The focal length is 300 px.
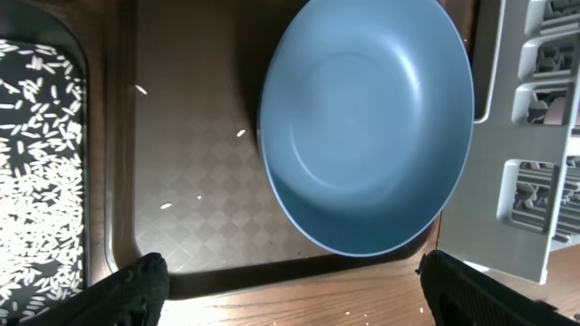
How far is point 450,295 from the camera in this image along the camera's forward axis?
2.90 inches

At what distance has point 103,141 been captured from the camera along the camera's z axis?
178 millimetres

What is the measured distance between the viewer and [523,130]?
0.878 feet

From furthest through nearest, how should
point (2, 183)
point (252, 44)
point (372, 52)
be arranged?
point (372, 52) > point (252, 44) > point (2, 183)

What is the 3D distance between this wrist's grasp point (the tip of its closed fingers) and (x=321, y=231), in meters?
0.128

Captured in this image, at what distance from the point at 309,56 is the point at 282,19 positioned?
1.32 inches

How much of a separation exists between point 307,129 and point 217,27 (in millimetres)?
99

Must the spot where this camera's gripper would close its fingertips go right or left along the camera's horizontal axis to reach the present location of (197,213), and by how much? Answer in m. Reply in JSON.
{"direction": "left", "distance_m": 0.067}

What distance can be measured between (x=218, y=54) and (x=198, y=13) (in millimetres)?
28

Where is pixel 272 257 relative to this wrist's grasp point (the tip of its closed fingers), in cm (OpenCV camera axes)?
(-1.5, 4.4, 14.8)

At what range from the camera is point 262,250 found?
0.781 ft

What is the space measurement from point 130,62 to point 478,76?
0.324m

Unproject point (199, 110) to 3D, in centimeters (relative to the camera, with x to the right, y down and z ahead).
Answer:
(-6.3, -3.7, 20.1)

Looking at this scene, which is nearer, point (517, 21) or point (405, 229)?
point (405, 229)

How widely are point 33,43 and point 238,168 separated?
136mm

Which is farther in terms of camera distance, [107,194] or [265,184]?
[265,184]

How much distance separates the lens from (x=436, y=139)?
0.902 feet

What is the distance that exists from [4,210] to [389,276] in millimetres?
319

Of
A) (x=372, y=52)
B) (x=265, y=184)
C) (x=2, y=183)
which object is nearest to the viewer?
(x=2, y=183)

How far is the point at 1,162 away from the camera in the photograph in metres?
0.158

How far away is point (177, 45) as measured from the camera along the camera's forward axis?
0.189 m

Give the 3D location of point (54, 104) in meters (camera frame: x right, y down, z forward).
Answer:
(-0.134, -0.033, 0.165)

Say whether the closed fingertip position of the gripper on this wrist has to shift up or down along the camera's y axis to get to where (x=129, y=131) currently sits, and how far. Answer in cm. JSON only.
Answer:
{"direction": "up", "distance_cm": 5.4}

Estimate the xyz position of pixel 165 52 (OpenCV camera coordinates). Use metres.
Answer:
(-0.081, -0.071, 0.187)

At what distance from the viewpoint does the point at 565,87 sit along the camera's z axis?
249 mm

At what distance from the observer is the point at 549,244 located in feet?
0.829
